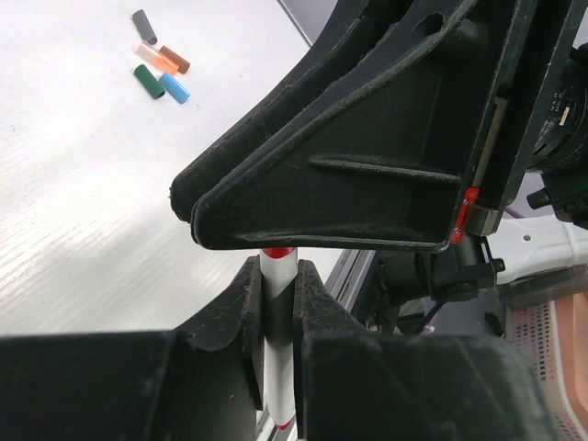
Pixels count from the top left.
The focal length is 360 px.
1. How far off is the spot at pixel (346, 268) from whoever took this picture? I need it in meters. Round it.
0.45 meters.
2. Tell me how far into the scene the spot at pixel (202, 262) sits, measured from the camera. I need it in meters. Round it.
0.32 meters.
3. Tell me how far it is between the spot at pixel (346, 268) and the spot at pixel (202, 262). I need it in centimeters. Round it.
19 centimeters.
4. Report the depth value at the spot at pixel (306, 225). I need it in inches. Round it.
4 inches.
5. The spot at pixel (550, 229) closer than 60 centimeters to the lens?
Yep.
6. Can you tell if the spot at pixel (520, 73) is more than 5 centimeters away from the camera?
Yep.
